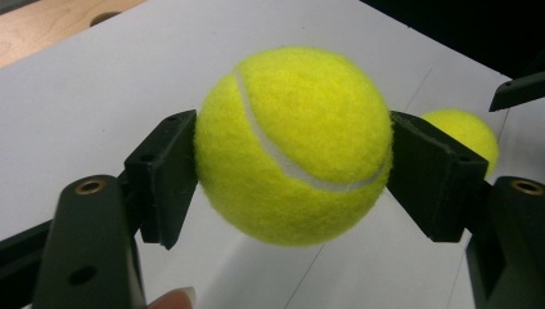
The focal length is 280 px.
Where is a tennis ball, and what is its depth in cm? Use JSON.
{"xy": [460, 124], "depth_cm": 19.5}
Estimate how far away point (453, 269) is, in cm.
20.7
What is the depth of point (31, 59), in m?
0.25
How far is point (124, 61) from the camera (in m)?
0.26
